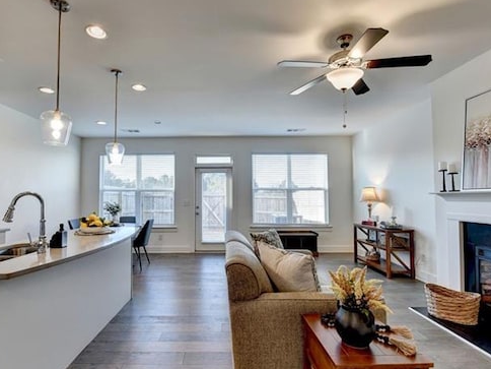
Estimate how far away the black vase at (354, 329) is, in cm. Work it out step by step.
Edges: (354, 307), (354, 348)
Physical size ≈ 18.8 cm
Size in the image = 348 - 307 = 41 px
Focal length ≈ 290 px
Depth = focal length * physical size / size in the image = 290 * 18.8 / 41 = 133.0 cm
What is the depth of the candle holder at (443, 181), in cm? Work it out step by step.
Edges: (442, 169), (442, 192)
Physical size ≈ 26.0 cm
Size in the image = 192 - 169 = 23 px
Depth = focal length * physical size / size in the image = 290 * 26.0 / 23 = 327.8 cm
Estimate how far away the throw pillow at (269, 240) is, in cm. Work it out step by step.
Edges: (253, 247), (281, 239)
Physical size ≈ 28.7 cm
Size in the image = sqrt((281 - 253)^2 + (247 - 239)^2) = 29 px
Depth = focal length * physical size / size in the image = 290 * 28.7 / 29 = 287.0 cm
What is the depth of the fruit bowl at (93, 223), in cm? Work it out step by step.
Edges: (76, 231), (114, 231)
Physical size ≈ 41.1 cm
Size in the image = 114 - 76 = 38 px
Depth = focal length * physical size / size in the image = 290 * 41.1 / 38 = 313.7 cm
